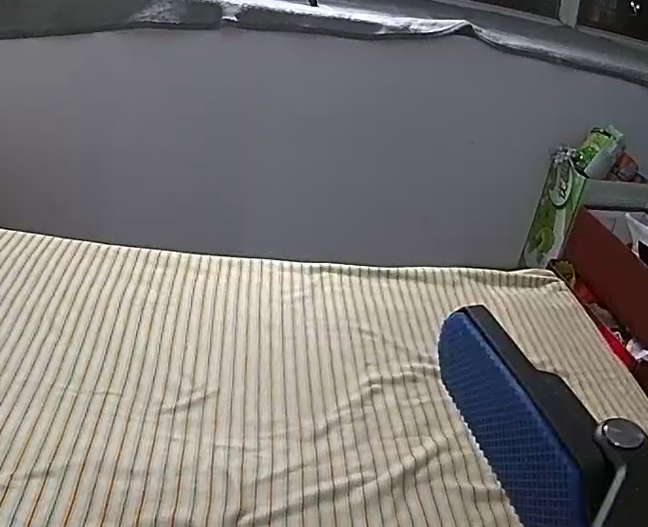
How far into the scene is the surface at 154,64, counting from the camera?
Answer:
82.4 cm
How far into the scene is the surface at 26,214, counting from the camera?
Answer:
92.0 cm
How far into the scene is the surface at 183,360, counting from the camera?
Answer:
41.0 cm
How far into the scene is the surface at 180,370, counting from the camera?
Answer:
40.0 cm
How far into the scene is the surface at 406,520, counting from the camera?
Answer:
32.1 cm
